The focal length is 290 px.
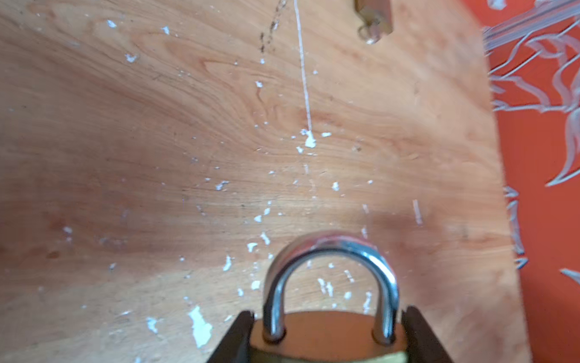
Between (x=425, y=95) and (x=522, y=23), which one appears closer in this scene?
(x=425, y=95)

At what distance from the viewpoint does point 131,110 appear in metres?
0.16

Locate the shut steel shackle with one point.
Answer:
(330, 264)

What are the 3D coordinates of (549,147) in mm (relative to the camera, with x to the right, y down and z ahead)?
(569, -67, 559)

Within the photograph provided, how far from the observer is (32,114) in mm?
139

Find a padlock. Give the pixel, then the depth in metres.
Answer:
(327,361), 0.074 metres

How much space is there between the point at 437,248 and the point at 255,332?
1.080ft

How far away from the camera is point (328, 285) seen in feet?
0.76

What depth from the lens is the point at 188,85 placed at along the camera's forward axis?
7.14 inches

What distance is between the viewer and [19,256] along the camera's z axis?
0.13 m

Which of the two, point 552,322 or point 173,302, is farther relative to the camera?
point 552,322

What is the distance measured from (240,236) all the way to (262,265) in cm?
2.5

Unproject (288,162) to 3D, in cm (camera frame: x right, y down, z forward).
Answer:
(0.0, -1.4, 22.1)

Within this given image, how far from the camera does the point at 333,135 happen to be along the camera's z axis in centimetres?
25.5

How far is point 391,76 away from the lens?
0.33 m

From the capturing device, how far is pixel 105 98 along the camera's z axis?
156 mm

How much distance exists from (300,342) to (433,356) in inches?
1.34

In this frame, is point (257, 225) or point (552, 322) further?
point (552, 322)

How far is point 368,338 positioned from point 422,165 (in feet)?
1.03
